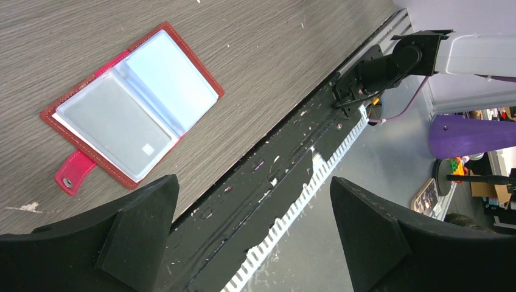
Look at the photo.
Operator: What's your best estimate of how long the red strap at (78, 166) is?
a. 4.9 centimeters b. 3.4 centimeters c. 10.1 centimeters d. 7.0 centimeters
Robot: b
